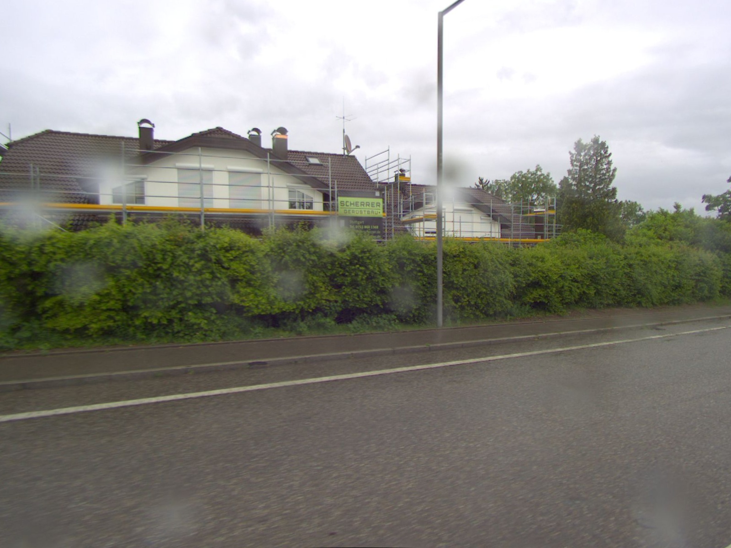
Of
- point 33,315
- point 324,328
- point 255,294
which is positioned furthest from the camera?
point 324,328

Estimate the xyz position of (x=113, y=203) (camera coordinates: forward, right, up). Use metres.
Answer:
(17.28, -9.74, 2.59)

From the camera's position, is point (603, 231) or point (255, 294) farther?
point (603, 231)

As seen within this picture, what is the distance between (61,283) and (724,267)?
103 feet

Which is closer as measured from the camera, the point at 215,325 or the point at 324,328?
the point at 215,325

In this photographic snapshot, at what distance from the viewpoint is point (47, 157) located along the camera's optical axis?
1934cm

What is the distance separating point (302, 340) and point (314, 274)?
5.24 ft

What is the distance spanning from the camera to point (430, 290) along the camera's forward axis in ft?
41.3

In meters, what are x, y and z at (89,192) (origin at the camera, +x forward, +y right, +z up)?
(15.19, -9.37, 2.65)

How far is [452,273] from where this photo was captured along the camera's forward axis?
1310 cm

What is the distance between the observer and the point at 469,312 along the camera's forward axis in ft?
44.9

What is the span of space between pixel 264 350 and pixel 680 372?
771 centimetres

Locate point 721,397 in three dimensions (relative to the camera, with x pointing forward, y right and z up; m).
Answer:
(6.07, 4.79, -1.59)

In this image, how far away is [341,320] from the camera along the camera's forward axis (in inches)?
473

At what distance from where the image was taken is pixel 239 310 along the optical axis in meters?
11.4

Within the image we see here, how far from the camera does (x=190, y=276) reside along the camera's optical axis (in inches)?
351

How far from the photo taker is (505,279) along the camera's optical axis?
14005 millimetres

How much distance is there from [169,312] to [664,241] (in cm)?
2571

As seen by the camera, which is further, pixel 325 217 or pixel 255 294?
pixel 325 217

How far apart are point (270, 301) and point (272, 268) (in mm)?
868

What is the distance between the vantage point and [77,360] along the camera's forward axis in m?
7.90

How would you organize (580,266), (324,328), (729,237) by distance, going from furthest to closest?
(729,237) > (580,266) > (324,328)

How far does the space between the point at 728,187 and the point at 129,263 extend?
6364cm
